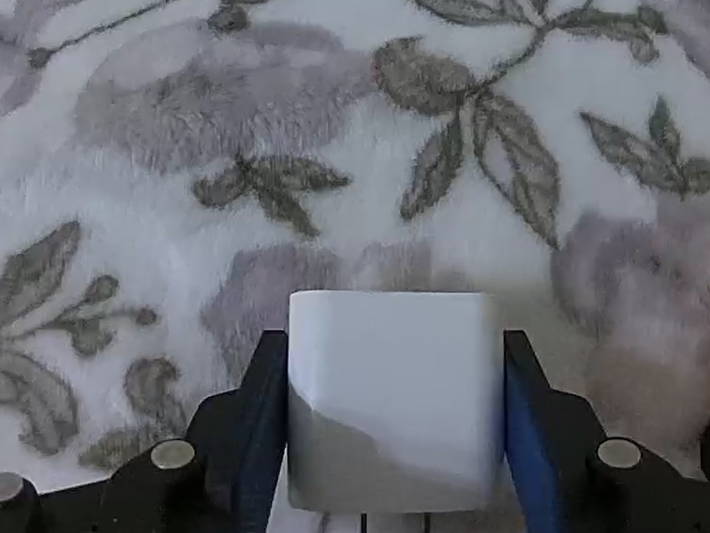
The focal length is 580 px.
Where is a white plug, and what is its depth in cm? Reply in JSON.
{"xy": [398, 377], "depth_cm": 10.1}
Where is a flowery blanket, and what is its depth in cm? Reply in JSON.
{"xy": [143, 19], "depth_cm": 15.6}
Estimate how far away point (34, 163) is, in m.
0.138
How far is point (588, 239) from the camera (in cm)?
14.0
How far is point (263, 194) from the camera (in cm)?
13.9
